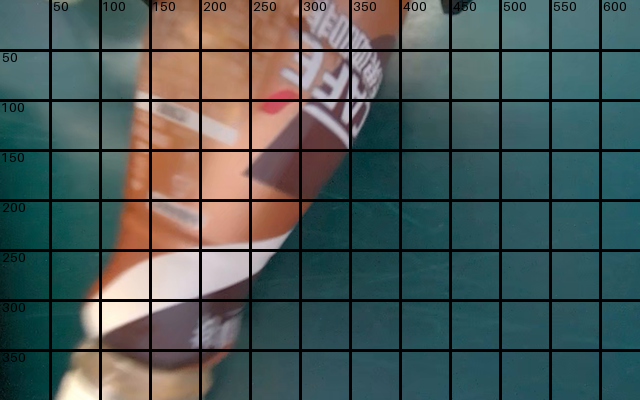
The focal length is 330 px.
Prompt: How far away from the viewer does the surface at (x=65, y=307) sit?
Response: 105 mm

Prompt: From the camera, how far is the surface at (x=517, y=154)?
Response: 116 mm

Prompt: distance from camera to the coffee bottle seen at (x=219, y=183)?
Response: 70 mm

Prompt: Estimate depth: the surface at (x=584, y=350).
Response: 104 mm

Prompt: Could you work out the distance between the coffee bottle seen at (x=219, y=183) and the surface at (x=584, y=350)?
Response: 119 mm

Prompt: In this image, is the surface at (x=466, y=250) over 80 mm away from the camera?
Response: yes

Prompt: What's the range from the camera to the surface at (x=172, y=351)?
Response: 77 mm

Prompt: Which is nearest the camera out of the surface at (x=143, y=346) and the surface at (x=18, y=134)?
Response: the surface at (x=143, y=346)

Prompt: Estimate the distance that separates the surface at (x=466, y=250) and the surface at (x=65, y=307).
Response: 131 mm

